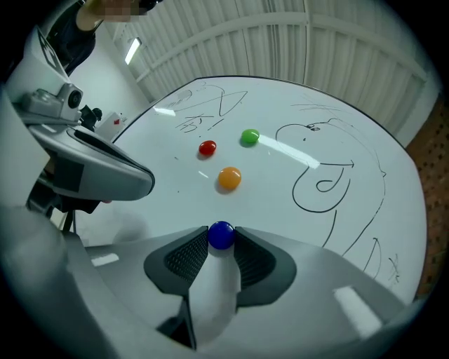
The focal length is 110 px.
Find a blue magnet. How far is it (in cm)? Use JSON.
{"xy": [221, 235], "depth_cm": 8.3}
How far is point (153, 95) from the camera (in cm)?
236.6
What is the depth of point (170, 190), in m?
0.15
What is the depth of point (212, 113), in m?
0.23
